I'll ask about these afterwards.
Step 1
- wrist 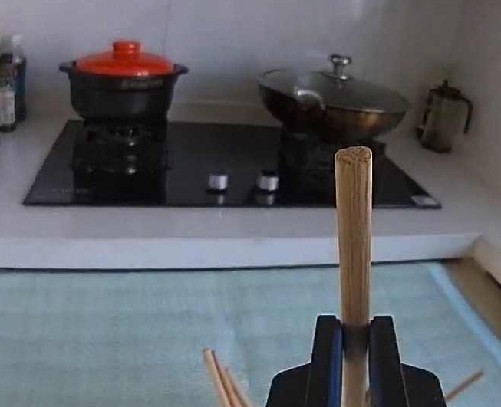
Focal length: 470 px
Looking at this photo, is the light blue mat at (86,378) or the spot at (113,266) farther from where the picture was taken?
the spot at (113,266)

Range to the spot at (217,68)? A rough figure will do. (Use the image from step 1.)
approx. 1138 mm

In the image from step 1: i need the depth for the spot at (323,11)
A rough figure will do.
approx. 1109 mm

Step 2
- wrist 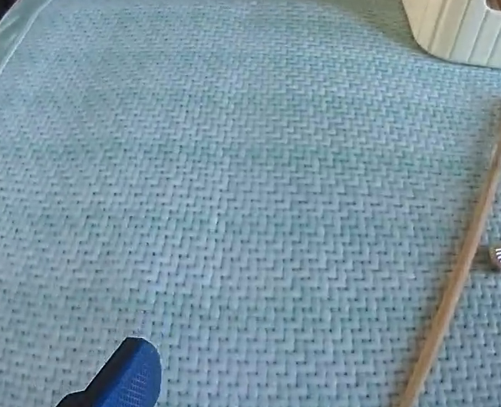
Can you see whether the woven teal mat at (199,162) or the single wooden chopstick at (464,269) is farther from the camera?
the woven teal mat

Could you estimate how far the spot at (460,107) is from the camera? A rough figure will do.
approx. 273 mm

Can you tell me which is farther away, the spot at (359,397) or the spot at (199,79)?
the spot at (199,79)

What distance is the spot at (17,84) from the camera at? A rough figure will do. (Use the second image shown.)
approx. 289 mm

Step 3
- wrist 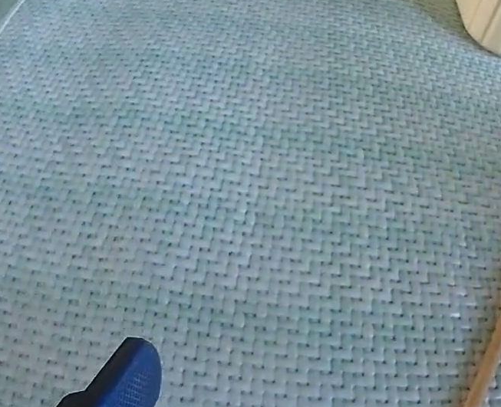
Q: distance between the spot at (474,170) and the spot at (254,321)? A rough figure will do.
approx. 129 mm

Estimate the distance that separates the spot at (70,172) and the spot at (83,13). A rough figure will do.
approx. 128 mm

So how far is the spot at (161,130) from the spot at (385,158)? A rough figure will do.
approx. 103 mm

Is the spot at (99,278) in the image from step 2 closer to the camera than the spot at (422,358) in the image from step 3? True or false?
false

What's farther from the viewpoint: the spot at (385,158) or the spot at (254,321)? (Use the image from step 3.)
the spot at (385,158)

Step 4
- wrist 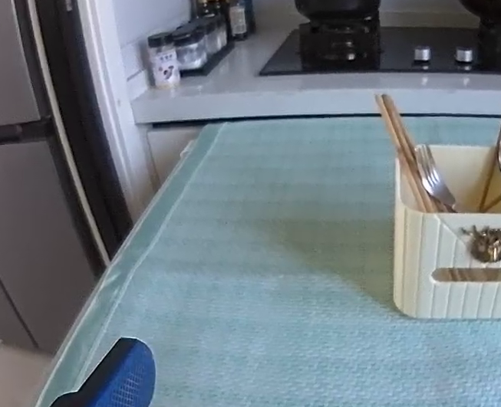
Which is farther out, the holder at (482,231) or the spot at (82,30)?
the spot at (82,30)

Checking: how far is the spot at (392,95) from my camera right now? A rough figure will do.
approx. 789 mm

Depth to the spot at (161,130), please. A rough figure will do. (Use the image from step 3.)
approx. 212 mm

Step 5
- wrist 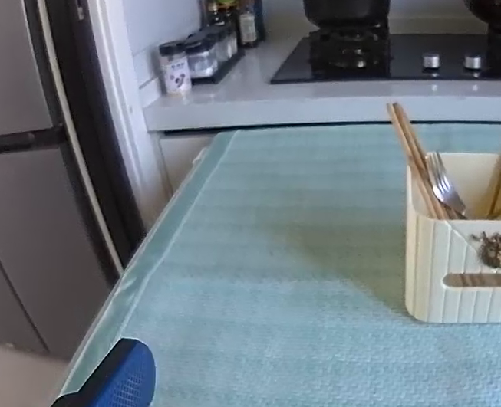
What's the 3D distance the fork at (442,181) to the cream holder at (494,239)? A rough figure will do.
approx. 102 mm

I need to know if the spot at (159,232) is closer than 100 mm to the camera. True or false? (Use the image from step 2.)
false

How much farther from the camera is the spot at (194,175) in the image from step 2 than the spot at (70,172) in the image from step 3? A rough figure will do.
41 mm

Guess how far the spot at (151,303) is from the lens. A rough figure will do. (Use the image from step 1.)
approx. 619 mm

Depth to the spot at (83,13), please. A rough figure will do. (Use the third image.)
approx. 268 mm

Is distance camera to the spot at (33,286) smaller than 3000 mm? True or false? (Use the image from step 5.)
true

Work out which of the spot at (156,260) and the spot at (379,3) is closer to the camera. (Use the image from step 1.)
the spot at (156,260)

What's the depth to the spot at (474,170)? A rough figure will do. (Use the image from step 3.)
approx. 209 mm

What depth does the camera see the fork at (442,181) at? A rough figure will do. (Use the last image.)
approx. 439 mm

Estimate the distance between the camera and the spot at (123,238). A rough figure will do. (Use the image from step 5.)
approx. 1040 mm

